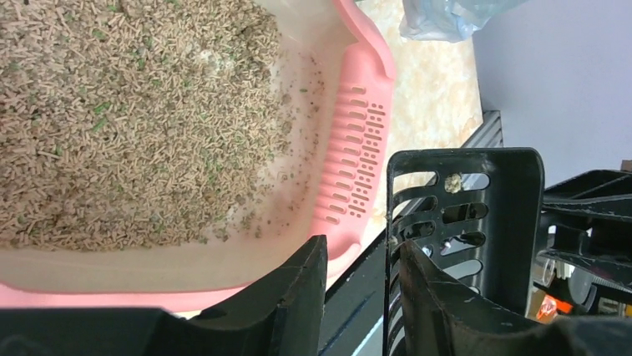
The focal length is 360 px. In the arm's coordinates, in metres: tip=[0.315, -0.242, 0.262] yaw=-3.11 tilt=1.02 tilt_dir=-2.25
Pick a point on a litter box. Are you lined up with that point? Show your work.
Litter box: pixel (178, 279)
Going straight down, the gripper lands at: (160, 191)
Error right in the picture ≈ -0.009 m (measured in the arm's xy plane; from this camera angle, the point appears right of the landing spot)
Error up in the picture ≈ -0.065 m
Picture right, in the arm's axes = (cos(yaw), sin(yaw)) = (cos(-3.11), sin(-3.11)) = (-1.000, -0.032)
Picture up, in the arm's axes = (-sin(yaw), cos(yaw)) = (0.032, -1.000)
Move = error right × picture right + error up × picture up = -0.009 × (-1.000, -0.032) + (-0.065) × (0.032, -1.000) = (0.007, 0.065) m
Goal = tip + move = (0.315, -0.242) + (0.007, 0.065) = (0.322, -0.177) m
Distance to move = √(0.007² + 0.065²) = 0.065 m
Lined up (within 0.02 m)? 0.065 ≥ 0.02, so no
